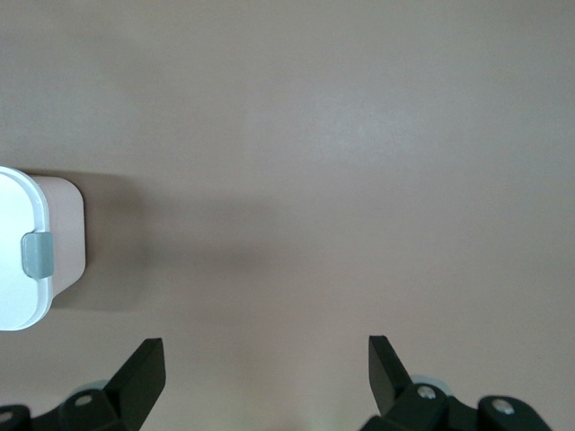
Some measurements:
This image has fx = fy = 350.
- distance from camera to the surface at (x=187, y=101): 58.7 centimeters
- distance from camera to the surface at (x=550, y=172): 59.7 centimeters
- distance from camera to the surface at (x=415, y=227): 61.8 centimeters
- distance from camera to the surface at (x=437, y=101): 58.1 centimeters
- distance from camera to the surface at (x=323, y=126): 59.1 centimeters
- distance from camera to the surface at (x=109, y=347): 66.6 centimeters
- the surface at (x=550, y=172) → the surface at (x=437, y=101) length: 23.5 centimeters
- the surface at (x=22, y=334) distance from viewpoint: 66.3 centimeters
